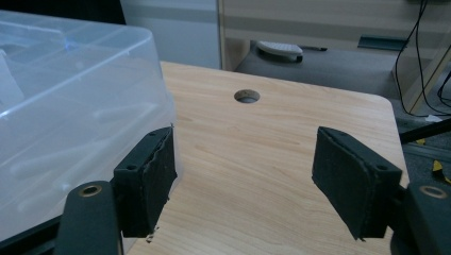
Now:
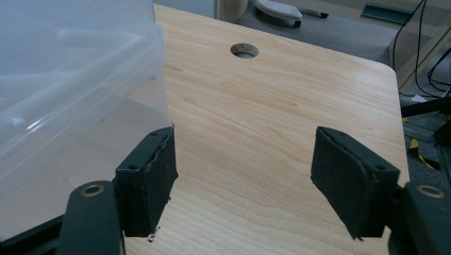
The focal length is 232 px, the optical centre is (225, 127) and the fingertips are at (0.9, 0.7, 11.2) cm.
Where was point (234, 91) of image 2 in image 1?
[240, 135]
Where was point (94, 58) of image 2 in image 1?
[120, 128]
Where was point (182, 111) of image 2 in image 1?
[193, 158]
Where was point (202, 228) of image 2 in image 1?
out of view
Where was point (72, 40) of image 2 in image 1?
[104, 117]
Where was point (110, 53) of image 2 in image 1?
[132, 121]
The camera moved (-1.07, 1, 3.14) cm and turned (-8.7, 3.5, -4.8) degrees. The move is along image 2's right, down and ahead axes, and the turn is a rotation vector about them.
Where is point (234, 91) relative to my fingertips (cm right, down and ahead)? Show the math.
Match in image 1: (240, 135)
Lens distortion: small
Without the rotation = (240, 135) rotated by (8.7, -3.5, 4.8) degrees = (227, 100)
Parallax in y = 100 − 91 = 9 px, too small to triangulate
Depth ≈ 32.8 cm
Right of the camera = (x − centre x) × depth / focal length = (234 − 225) × 32.8 / 232 = 1.3 cm
Down from the camera = (y − centre y) × depth / focal length = (91 − 127) × 32.8 / 232 = -5.1 cm
Offset = (right, down, depth) − fingertips = (1.3, -5.1, 32.8) − (0.9, 0.7, 11.2) = (0.4, -5.8, 21.6) cm
Between the fingers? no
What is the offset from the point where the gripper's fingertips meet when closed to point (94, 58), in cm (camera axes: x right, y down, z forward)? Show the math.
Match in image 1: (120, 128)
Lens distortion: small
Without the rotation = (120, 128) rotated by (8.7, -3.5, 4.8) degrees = (103, 82)
Parallax in y = 82 − 58 = 24 px
Pixels from centre = 82 − 127 = -45 px
Depth = (focal length × move down − pixels from centre × move ahead) / parallax = (232 × 1 − (-45) × 3.14) / 24 = (232 − (-141.3)) / 24 = 373.3 / 24 = 15.6 cm
Right of the camera = (x − centre x) × depth / focal length = (94 − 225) × 15.6 / 232 = -8.8 cm
Down from the camera = (y − centre y) × depth / focal length = (58 − 127) × 15.6 / 232 = -4.6 cm
Offset = (right, down, depth) − fingertips = (-8.8, -4.6, 15.6) − (0.9, 0.7, 11.2) = (-9.7, -5.3, 4.4) cm
Between the fingers? no
